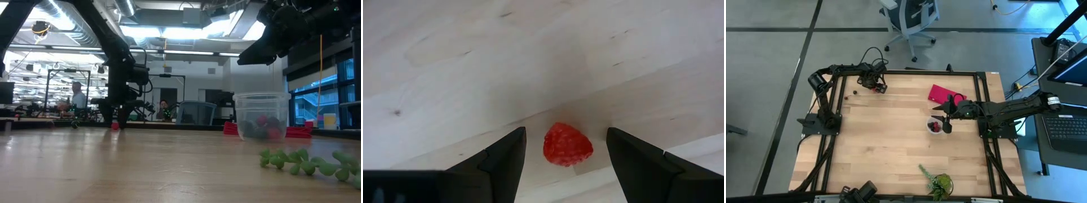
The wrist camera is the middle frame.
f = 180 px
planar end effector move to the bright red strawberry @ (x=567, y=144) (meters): right: 0.002, then down: 0.000
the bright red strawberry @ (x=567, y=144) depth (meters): 0.100
